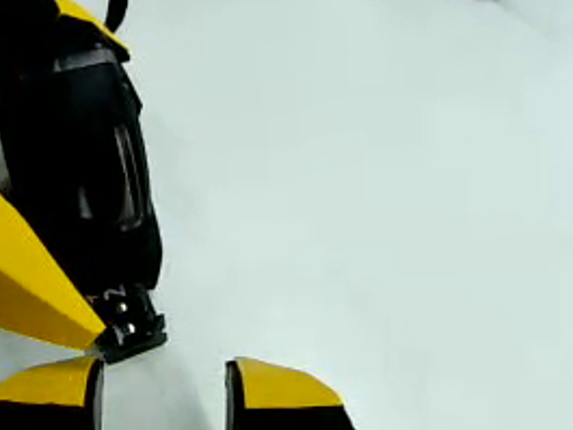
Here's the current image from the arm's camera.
Prompt: Where along the depth axis is point (251, 68), counting from the camera?
Response: Approximately 26.2 centimetres.

Prompt: Distance, point (409, 245) to point (308, 132)?
Response: roughly 7.9 centimetres

Prompt: Report the depth value at point (22, 344).
Response: Around 14.7 centimetres.

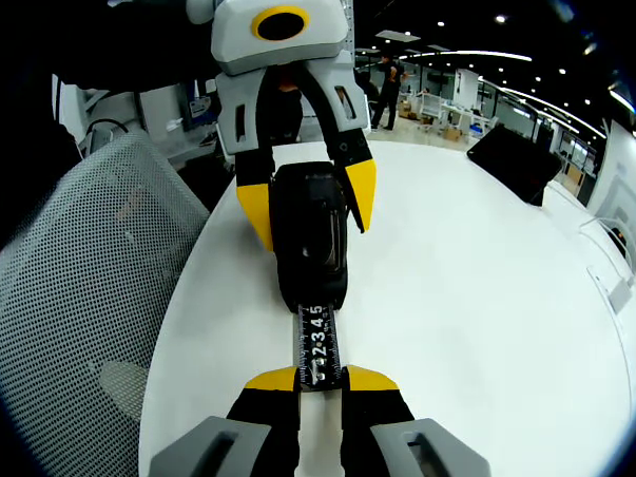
Prompt: Where along the depth axis is point (381, 337), counting from the camera?
Response: Approximately 13.4 centimetres.

Prompt: Distance, point (181, 419) to point (381, 337)?
Response: roughly 14.8 centimetres

Prompt: Report the depth value at point (203, 157).
Response: Around 91.2 centimetres.

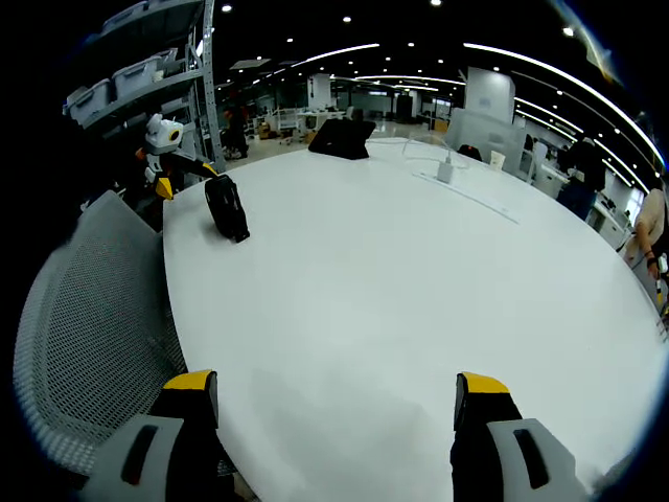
Prompt: Where along the depth axis is point (354, 357), counting from the camera?
Response: Approximately 17.6 centimetres.

Prompt: Distance, point (399, 158) to point (388, 388)?
Response: roughly 62.1 centimetres

Prompt: Report the depth value at point (399, 158).
Response: Around 58.9 centimetres.

